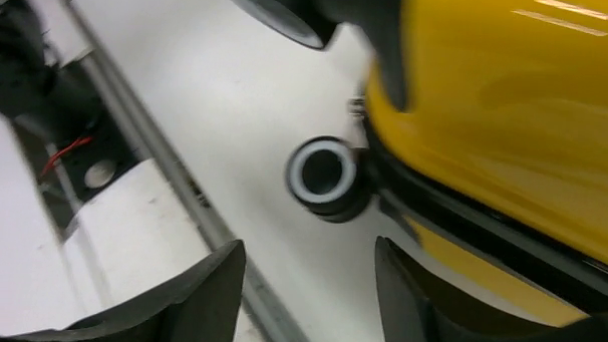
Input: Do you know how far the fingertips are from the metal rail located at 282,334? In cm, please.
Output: around 16.2 centimeters
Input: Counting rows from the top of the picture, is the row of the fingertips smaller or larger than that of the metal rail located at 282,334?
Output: smaller
